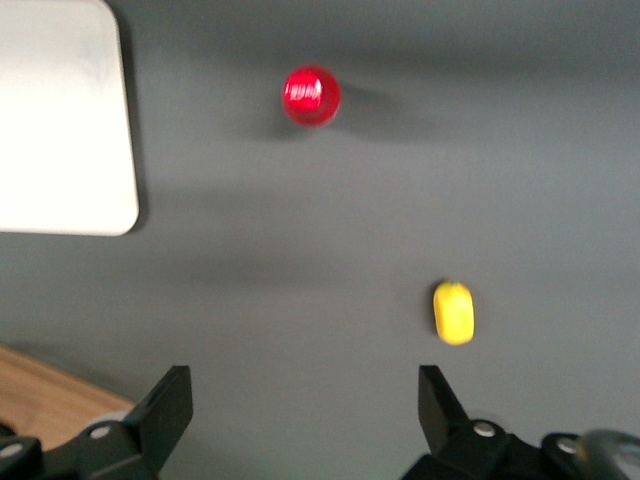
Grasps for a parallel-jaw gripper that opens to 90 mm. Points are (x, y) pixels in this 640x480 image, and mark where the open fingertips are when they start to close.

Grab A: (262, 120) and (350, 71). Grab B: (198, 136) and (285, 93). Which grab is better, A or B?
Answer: A

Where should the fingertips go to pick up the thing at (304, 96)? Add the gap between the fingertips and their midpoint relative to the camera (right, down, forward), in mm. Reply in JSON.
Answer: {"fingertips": [[287, 132], [332, 62]], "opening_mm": 61, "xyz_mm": [-12, -107, 290]}

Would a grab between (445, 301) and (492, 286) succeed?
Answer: No

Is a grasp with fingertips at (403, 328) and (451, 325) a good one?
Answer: No

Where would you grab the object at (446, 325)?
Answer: [[425, 310], [474, 305]]

